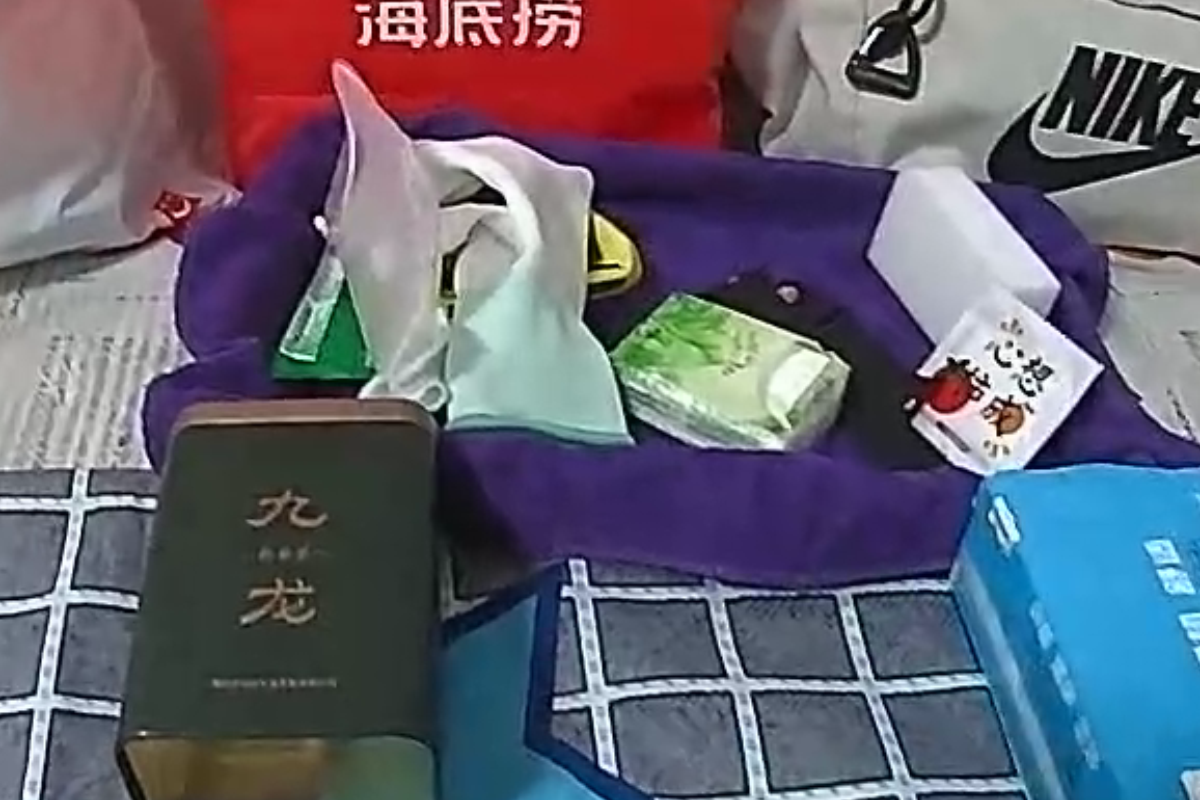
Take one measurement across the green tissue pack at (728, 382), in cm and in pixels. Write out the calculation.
Physical size ≈ 8.2 cm
Endpoints: (618, 342), (835, 421)
Apparent size = √((835 − 618)² + (421 − 342)²) = 231 px
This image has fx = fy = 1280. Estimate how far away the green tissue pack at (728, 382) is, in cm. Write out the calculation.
Distance = focal length × physical size / apparent size = 1280 × 8.2 / 231 = 45.4 cm
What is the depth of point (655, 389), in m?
0.448
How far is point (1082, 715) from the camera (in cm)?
32.5
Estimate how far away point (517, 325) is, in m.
0.421
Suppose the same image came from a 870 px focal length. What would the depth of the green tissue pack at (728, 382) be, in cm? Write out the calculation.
Distance = focal length × physical size / apparent size = 870 × 8.2 / 231 = 30.9 cm
